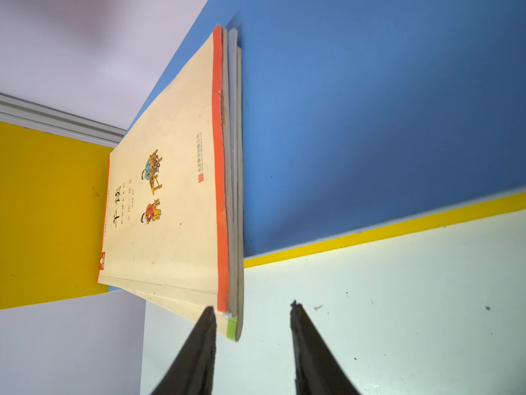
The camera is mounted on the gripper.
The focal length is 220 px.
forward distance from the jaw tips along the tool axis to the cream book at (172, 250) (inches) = 2.3
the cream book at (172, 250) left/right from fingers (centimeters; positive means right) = -5.6
